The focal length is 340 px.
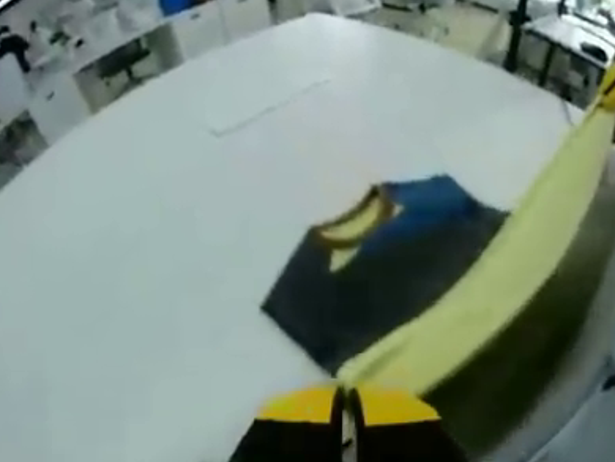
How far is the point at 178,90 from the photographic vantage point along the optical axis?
2.929ft

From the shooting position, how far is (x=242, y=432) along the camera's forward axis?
0.315 m

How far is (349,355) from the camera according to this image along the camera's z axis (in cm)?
35.4

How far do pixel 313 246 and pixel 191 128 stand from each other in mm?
466

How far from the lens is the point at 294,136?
0.633 metres

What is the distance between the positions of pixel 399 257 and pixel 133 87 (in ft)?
10.694

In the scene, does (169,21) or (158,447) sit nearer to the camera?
(158,447)

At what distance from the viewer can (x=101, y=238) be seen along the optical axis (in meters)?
0.544

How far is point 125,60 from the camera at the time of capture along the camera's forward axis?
8.424ft

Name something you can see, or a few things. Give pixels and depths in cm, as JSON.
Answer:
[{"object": "white bench", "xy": [125, 268], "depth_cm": 48.9}, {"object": "garment", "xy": [377, 268], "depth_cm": 42.1}]

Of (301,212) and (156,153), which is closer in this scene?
(301,212)

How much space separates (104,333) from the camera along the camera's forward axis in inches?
16.44

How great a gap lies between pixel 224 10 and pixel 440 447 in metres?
2.712

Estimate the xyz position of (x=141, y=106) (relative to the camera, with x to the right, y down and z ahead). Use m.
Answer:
(-0.513, -0.378, 0.881)

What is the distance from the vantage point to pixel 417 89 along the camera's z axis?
2.305ft

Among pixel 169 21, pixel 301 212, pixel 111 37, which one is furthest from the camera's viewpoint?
pixel 169 21

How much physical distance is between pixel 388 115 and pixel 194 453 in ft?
2.157

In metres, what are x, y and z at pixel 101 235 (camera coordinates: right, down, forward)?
(-0.393, 0.005, 0.550)
